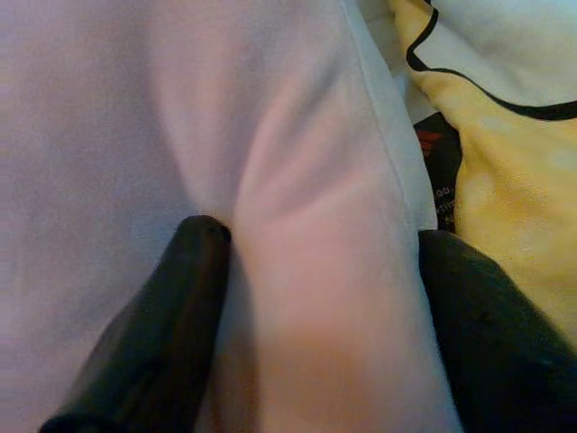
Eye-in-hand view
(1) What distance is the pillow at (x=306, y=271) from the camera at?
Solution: 0.079 m.
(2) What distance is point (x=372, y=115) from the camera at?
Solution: 0.088 m.
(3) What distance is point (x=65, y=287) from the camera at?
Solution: 0.081 m.
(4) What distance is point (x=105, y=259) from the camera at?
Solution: 0.084 m.
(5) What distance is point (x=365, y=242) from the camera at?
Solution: 0.078 m.
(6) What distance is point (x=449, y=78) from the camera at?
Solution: 0.139 m.
